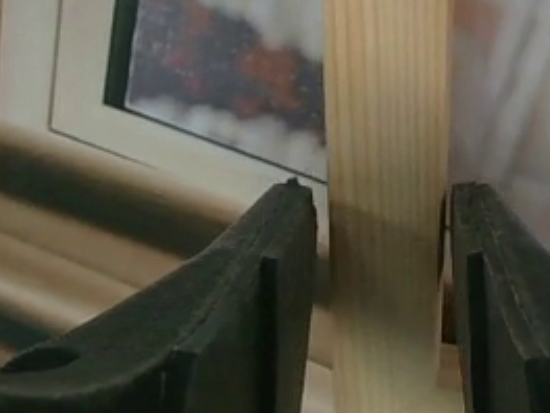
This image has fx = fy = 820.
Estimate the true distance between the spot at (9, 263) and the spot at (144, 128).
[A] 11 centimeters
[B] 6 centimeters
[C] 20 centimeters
B
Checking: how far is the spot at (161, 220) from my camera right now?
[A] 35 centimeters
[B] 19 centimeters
B
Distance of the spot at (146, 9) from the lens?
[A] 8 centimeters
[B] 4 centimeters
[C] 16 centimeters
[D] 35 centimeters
C
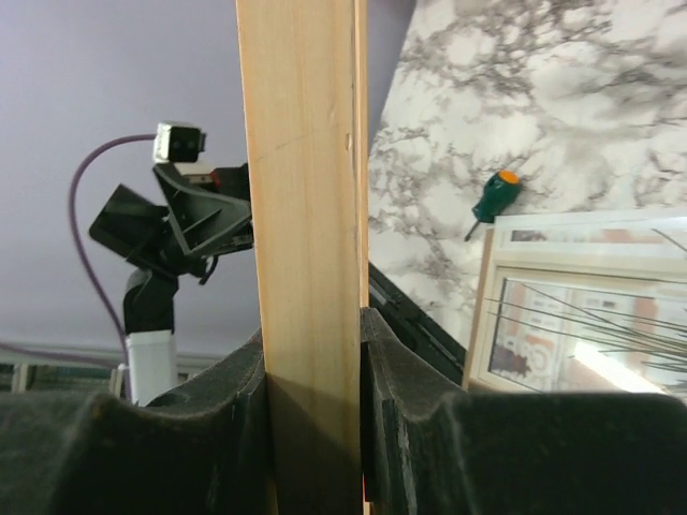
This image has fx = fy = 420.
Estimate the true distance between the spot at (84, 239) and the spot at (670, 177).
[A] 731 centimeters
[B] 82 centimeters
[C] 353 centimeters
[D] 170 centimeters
B
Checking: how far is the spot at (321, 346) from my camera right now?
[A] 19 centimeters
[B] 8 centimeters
B
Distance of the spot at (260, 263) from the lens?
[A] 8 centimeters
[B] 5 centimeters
A
